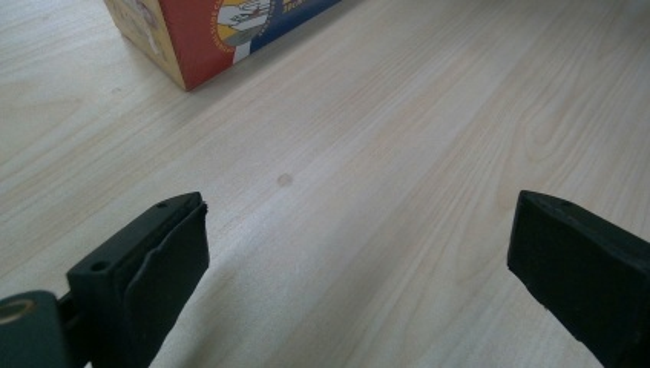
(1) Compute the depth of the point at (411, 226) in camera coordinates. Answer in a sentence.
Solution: By my estimate, the point at (411, 226) is 14.2 cm from the camera.
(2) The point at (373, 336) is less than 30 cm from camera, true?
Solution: Yes
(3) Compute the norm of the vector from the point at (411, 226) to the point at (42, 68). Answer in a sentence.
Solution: Measured point to point, the point at (411, 226) and the point at (42, 68) are 17.4 cm apart.
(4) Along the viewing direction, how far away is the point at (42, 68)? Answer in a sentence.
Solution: The range from the camera to the point at (42, 68) is 14.4 cm.
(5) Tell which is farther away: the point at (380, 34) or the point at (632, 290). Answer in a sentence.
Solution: Of the pair the point at (380, 34) and the point at (632, 290), the one farther out is the point at (380, 34).
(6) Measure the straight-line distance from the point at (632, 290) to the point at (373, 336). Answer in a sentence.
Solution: The point at (373, 336) lies at a distance from the point at (632, 290) of about 8.0 cm.
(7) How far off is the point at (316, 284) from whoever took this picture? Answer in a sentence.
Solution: The camera is separated from the point at (316, 284) by 12.5 cm.
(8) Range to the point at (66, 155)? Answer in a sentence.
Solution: The point at (66, 155) is at a depth of 12.9 cm.
